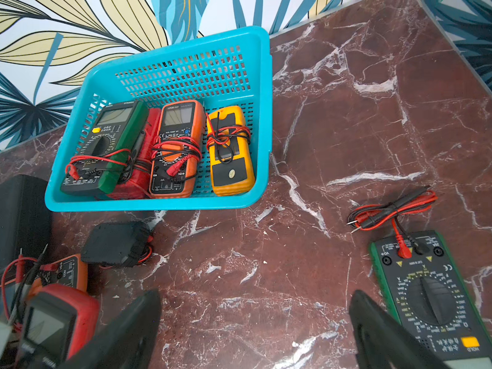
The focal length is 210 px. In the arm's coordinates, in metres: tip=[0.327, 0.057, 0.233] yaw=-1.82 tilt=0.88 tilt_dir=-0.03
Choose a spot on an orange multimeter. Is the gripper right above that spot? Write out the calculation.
Orange multimeter: at (177, 147)
Where the gripper would land: (292, 283)
Offset right in the image ≈ -0.174 m
Offset up in the image ≈ 0.195 m
Image right, in the arm's axes = (cos(yaw), sin(yaw)) = (cos(-1.82), sin(-1.82)) = (-0.247, -0.969)
Image up, in the arm's axes = (-sin(yaw), cos(yaw)) = (0.969, -0.247)
Move = offset right × image right + offset up × image up = -0.174 × (-0.247, -0.969) + 0.195 × (0.969, -0.247) = (0.232, 0.120) m
New position = tip + move = (0.327, 0.057) + (0.232, 0.120) = (0.559, 0.177) m
Length of the move = √(0.232² + 0.120²) = 0.261 m
Lined up (within 0.02 m)? 0.261 ≥ 0.02, so no
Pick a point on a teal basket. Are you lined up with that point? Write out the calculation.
Teal basket: at (216, 70)
Where the gripper would land: (292, 283)
Offset right in the image ≈ -0.107 m
Offset up in the image ≈ 0.325 m
Image right, in the arm's axes = (cos(yaw), sin(yaw)) = (cos(-1.82), sin(-1.82)) = (-0.247, -0.969)
Image up, in the arm's axes = (-sin(yaw), cos(yaw)) = (0.969, -0.247)
Move = offset right × image right + offset up × image up = -0.107 × (-0.247, -0.969) + 0.325 × (0.969, -0.247) = (0.341, 0.023) m
New position = tip + move = (0.327, 0.057) + (0.341, 0.023) = (0.668, 0.080) m
Length of the move = √(0.341² + 0.023²) = 0.342 m
Lined up (within 0.02 m)? 0.342 ≥ 0.02, so no
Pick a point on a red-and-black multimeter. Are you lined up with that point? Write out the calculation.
Red-and-black multimeter: at (62, 310)
Where the gripper would land: (292, 283)
Offset right in the image ≈ -0.249 m
Offset up in the image ≈ -0.027 m
Image right, in the arm's axes = (cos(yaw), sin(yaw)) = (cos(-1.82), sin(-1.82)) = (-0.247, -0.969)
Image up, in the arm's axes = (-sin(yaw), cos(yaw)) = (0.969, -0.247)
Move = offset right × image right + offset up × image up = -0.249 × (-0.247, -0.969) + (-0.027) × (0.969, -0.247) = (0.035, 0.248) m
New position = tip + move = (0.327, 0.057) + (0.035, 0.248) = (0.362, 0.305) m
Length of the move = √(0.035² + 0.248²) = 0.250 m
Lined up (within 0.02 m)? 0.250 ≥ 0.02, so no
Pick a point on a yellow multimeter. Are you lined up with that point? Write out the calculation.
Yellow multimeter: at (228, 132)
Where the gripper would land: (292, 283)
Offset right in the image ≈ -0.086 m
Offset up in the image ≈ 0.213 m
Image right, in the arm's axes = (cos(yaw), sin(yaw)) = (cos(-1.82), sin(-1.82)) = (-0.247, -0.969)
Image up, in the arm's axes = (-sin(yaw), cos(yaw)) = (0.969, -0.247)
Move = offset right × image right + offset up × image up = -0.086 × (-0.247, -0.969) + 0.213 × (0.969, -0.247) = (0.228, 0.031) m
New position = tip + move = (0.327, 0.057) + (0.228, 0.031) = (0.555, 0.088) m
Length of the move = √(0.228² + 0.031²) = 0.230 m
Lined up (within 0.02 m)? 0.230 ≥ 0.02, so no
